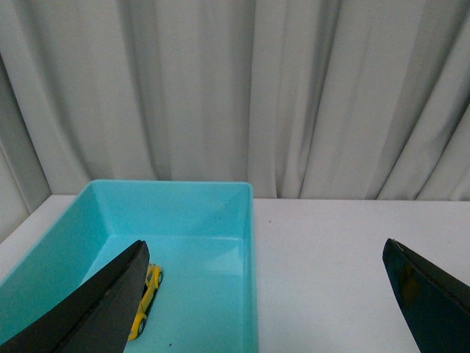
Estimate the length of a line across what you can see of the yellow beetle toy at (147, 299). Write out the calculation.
Real size: about 8.8 cm
Edges: (137, 337), (157, 264)
Size in pixels = sqrt((157 - 137)^2 + (337 - 264)^2) = 76 px
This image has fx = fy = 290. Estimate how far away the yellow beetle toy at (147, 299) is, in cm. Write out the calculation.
Depth = focal length * real size / size in pixels = 290 * 8.8 / 76 = 33.6 cm
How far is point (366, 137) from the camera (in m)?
0.475
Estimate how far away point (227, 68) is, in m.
0.430
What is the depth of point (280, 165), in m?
0.518
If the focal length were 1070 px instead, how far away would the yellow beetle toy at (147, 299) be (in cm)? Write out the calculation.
Depth = focal length * real size / size in pixels = 1070 * 8.8 / 76 = 123.9 cm
